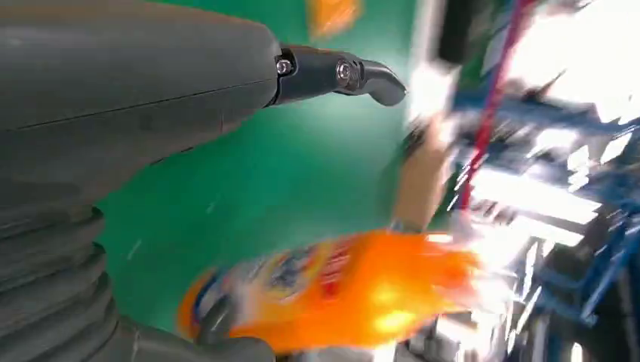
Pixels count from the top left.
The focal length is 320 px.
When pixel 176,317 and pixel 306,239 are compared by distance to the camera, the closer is pixel 176,317.
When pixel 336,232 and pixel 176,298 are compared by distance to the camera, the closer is pixel 176,298.
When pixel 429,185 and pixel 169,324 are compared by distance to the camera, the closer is pixel 169,324.
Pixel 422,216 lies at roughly 976 millimeters from the camera.
